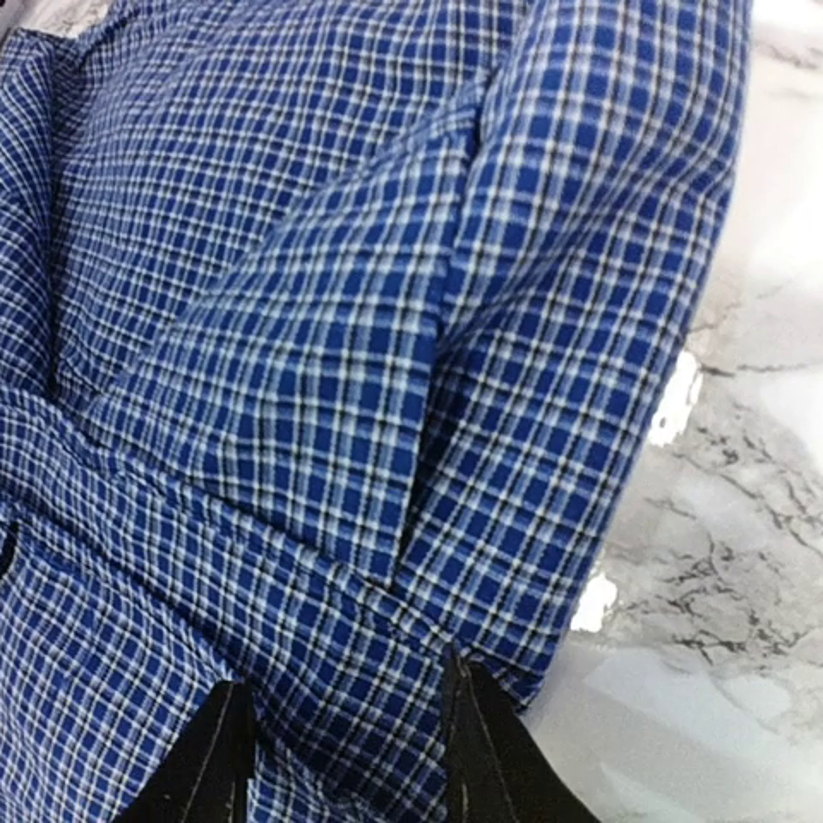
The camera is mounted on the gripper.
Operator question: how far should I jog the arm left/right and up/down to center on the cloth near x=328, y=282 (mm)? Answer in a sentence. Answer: It needs 1 mm left and 61 mm up.
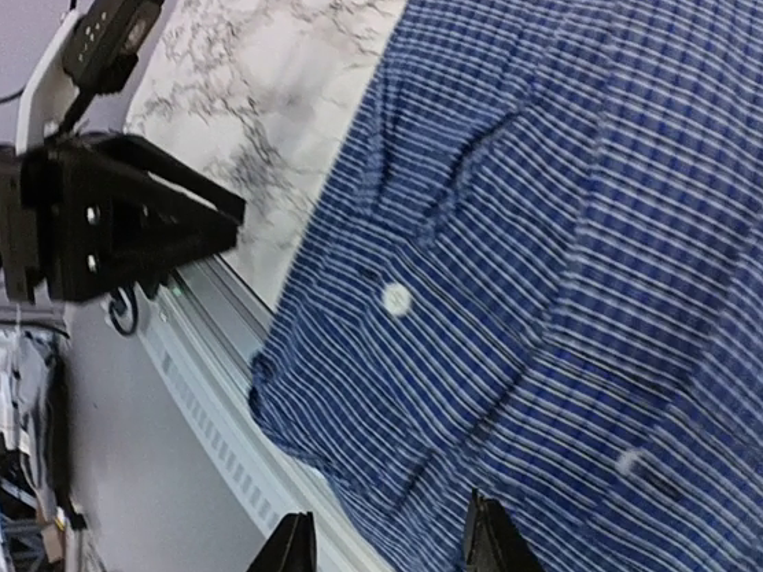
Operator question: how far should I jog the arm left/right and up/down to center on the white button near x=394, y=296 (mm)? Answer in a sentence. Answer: It needs 8 mm right and 3 mm up.
